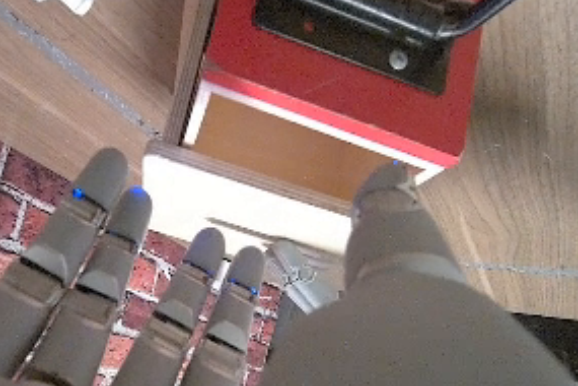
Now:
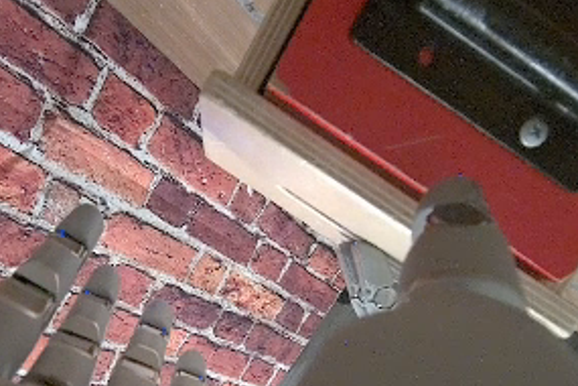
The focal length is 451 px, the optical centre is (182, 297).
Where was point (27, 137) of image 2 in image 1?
out of view
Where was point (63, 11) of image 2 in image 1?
out of view
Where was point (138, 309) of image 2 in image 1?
out of view
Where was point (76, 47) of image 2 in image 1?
out of view
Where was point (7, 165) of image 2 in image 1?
out of view
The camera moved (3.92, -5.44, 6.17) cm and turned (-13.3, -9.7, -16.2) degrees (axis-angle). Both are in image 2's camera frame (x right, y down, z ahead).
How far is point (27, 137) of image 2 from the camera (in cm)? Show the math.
Match in image 1: out of view, so can't triangulate
Depth ≈ 53.9 cm
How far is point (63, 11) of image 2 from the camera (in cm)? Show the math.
Match in image 1: out of view, so can't triangulate
Depth ≈ 50.5 cm
